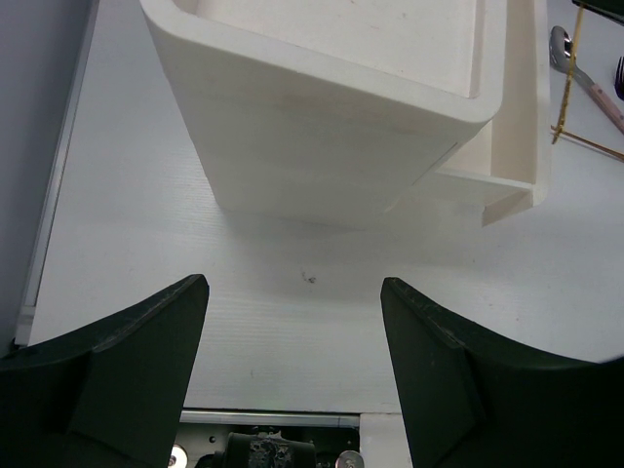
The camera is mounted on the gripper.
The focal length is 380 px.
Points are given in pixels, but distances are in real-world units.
The spot at pixel (572, 56) is how far from the spot at pixel (551, 311)? Roughly is fine. -> Approximately 352 millimetres.
which of the spot at pixel (544, 84) and the spot at pixel (551, 311) does the camera see from farther away -> The spot at pixel (551, 311) is more distant.
The spot at pixel (583, 44) and the spot at pixel (604, 303): which is further from the camera? -> It's the spot at pixel (583, 44).
What's the z-distance of the spot at pixel (43, 289) from the camera? Roughly is fine. -> 392 millimetres or so.
Is the spot at pixel (572, 56) nearer the camera than the spot at pixel (205, 73), or is it the reverse? -> Pretty sure it's the spot at pixel (205, 73).
